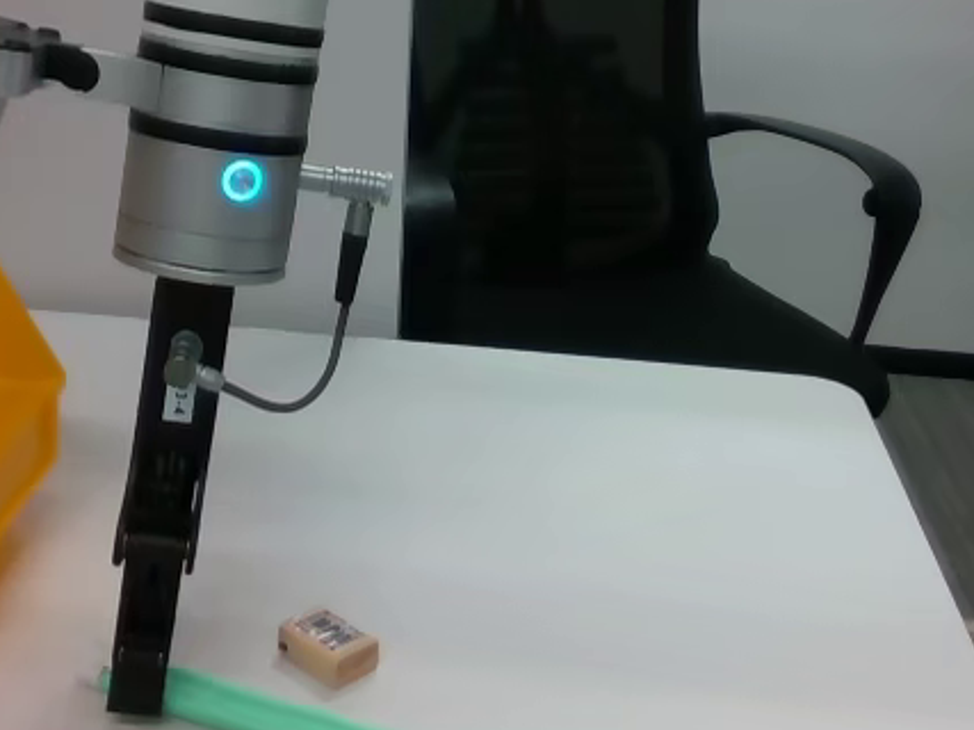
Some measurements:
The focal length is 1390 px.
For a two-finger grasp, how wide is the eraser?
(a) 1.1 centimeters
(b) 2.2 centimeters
(b) 2.2 centimeters
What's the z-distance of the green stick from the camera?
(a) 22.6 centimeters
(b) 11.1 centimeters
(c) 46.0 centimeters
(c) 46.0 centimeters
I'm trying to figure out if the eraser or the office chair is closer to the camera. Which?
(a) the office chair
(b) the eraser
(b) the eraser
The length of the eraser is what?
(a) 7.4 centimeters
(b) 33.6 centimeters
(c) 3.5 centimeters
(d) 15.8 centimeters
(c) 3.5 centimeters
